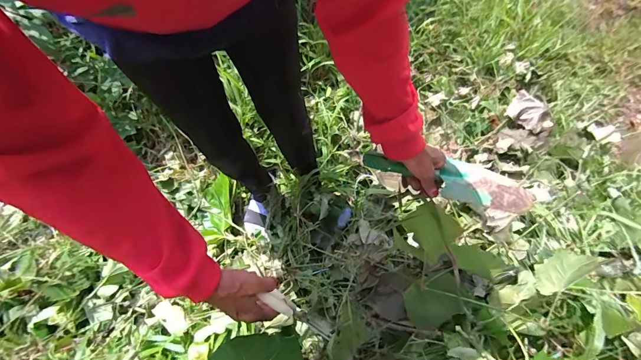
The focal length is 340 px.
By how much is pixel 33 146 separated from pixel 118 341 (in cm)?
75.0

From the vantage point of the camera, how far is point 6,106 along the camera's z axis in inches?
9.29

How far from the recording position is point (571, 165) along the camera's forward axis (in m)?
0.903

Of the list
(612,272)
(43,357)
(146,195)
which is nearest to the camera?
(146,195)

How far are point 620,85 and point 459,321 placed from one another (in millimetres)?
1228

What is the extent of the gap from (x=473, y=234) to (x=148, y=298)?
0.807 meters

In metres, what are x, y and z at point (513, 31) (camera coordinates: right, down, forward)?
(0.697, -0.535, 1.216)

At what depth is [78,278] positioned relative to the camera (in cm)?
84.0

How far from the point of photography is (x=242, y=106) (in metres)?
0.950

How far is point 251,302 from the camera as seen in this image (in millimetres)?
415

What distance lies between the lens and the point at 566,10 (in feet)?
4.480

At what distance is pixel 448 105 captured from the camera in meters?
1.040

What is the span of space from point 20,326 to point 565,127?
5.169ft

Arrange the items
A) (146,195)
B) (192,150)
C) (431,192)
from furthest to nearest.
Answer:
(192,150) > (431,192) > (146,195)

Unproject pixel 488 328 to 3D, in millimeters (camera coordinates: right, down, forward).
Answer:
(283, 250, 569)

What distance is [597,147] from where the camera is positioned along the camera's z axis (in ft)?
3.270

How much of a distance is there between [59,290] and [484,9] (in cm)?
150.7

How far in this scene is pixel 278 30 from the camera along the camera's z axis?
1.810ft

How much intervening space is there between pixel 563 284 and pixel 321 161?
0.647 m

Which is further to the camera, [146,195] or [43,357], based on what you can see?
[43,357]

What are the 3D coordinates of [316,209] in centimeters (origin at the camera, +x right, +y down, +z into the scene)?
(-1.0, 7.8, 90.2)

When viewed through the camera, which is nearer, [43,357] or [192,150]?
[43,357]

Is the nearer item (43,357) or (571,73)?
(43,357)
